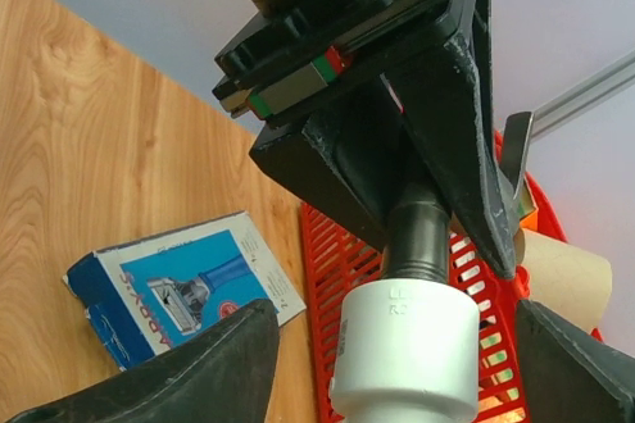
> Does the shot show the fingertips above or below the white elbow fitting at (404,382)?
In the shot, the fingertips are above the white elbow fitting at (404,382).
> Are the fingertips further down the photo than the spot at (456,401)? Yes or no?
No.
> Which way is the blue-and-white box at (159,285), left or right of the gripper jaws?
It's left for the blue-and-white box at (159,285).
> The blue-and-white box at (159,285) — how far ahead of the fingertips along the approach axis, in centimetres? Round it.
Around 16cm forward.
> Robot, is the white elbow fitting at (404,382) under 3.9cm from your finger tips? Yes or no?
Yes.
